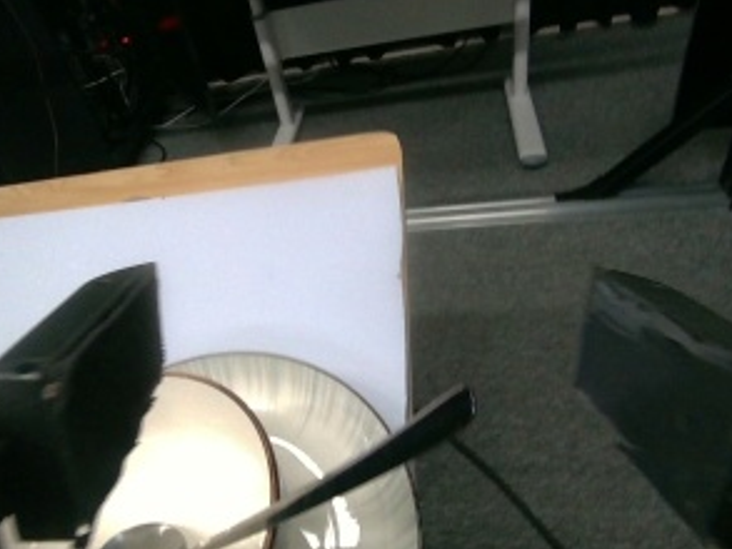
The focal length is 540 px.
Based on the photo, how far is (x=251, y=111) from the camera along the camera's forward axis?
2.02 m

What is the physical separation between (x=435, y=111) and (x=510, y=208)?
57.7 cm

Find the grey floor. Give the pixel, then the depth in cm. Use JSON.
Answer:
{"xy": [563, 300], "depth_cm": 113.3}

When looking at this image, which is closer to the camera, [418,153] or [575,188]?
[575,188]

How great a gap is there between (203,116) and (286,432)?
2.03 meters

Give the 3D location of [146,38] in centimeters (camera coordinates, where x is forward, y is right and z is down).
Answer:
(193.9, -82.0, -88.0)

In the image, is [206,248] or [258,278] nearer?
[258,278]

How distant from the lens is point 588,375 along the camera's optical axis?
0.10 meters

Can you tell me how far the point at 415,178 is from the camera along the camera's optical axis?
1531mm

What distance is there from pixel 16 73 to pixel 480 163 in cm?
127.0

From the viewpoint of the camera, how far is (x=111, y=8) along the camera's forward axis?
1.87m

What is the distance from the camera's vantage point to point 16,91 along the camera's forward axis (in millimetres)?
1350

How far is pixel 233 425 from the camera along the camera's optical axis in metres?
0.19

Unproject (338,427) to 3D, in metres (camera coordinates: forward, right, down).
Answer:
(0.244, -0.013, 0.069)

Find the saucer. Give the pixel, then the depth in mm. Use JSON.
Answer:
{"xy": [368, 515], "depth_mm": 216}

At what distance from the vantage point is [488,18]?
1592 mm

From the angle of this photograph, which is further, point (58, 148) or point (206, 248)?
point (58, 148)

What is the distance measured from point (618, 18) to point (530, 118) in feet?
2.43

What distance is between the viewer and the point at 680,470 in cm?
7.6
